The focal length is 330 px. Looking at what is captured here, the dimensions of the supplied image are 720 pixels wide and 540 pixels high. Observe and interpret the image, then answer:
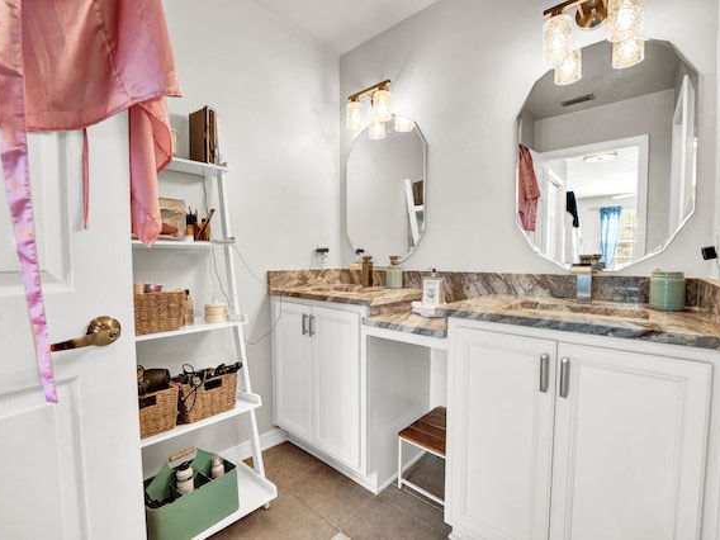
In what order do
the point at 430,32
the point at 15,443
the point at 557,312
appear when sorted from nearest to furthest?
the point at 15,443 < the point at 557,312 < the point at 430,32

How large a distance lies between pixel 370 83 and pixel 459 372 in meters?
2.15

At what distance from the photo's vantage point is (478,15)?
1884mm

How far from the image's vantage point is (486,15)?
185 centimetres

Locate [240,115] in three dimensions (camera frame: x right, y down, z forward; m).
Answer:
(-0.74, -0.95, 2.09)

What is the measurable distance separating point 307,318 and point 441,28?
1.96 m

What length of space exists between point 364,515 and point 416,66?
8.56 feet

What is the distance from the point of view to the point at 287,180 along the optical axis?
233 cm

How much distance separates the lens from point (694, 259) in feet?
4.44

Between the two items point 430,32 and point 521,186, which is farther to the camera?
point 430,32

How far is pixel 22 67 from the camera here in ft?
2.15

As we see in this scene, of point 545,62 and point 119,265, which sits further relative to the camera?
point 545,62

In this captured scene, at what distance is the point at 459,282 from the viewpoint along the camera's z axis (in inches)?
78.9

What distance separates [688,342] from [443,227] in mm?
1352

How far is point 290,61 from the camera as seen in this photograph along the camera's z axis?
234 cm

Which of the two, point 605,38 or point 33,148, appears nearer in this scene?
point 33,148

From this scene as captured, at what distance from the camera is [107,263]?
0.82m

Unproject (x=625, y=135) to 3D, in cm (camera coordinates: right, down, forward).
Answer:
(124, -63, 151)

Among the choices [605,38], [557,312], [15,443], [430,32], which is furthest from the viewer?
[430,32]

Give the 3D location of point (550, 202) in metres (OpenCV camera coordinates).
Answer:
(1.00, -0.35, 1.72)

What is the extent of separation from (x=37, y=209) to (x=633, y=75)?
219cm

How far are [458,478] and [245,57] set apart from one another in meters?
2.57

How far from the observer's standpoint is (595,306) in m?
1.42
